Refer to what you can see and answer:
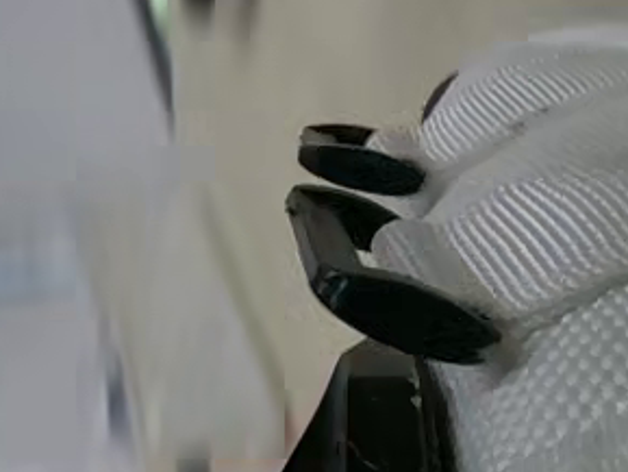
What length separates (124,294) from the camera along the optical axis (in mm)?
512

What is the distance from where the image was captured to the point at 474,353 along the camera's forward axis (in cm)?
6.6

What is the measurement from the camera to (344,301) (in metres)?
0.068

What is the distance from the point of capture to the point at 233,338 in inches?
19.71

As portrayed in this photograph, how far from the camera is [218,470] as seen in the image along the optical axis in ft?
1.492

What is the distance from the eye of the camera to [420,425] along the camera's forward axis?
0.063 m

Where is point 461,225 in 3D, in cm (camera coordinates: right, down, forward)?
(1.4, -0.1, 8.2)

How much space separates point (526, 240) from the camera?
73mm

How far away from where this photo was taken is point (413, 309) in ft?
0.218

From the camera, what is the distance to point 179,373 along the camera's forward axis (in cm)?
48.2

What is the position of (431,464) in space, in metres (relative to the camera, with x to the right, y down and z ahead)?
(0.008, 0.016, 0.060)
